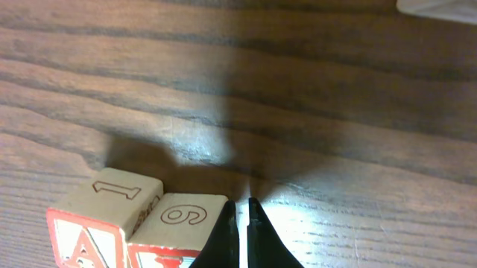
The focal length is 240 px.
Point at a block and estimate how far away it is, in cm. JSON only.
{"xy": [97, 217], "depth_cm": 8.2}
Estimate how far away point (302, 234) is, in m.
0.103
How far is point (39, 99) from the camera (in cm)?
10.4
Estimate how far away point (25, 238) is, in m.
0.138
